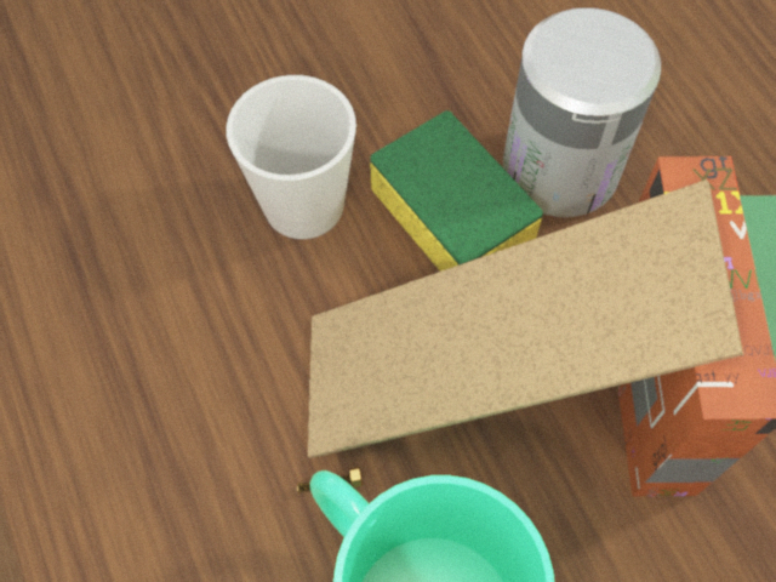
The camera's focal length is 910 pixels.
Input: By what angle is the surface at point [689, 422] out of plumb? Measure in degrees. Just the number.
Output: 0
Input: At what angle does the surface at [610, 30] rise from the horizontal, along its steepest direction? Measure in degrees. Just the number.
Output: 0
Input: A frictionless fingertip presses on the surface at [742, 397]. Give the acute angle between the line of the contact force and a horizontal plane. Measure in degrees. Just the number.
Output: 90
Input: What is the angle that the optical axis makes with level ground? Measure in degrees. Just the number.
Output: 63
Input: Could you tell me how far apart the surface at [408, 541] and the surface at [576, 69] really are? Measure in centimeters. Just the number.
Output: 26.4
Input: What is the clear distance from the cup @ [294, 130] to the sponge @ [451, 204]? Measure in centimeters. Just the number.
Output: 1.4
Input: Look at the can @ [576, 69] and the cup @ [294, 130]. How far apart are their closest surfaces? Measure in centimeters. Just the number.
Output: 9.3
